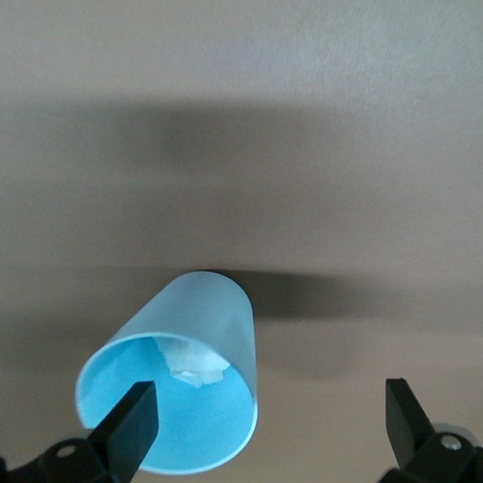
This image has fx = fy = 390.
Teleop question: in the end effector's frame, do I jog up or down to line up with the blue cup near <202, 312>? up
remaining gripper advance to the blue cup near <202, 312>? 1.8 centimeters
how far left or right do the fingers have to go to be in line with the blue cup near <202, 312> left 3.3 centimeters
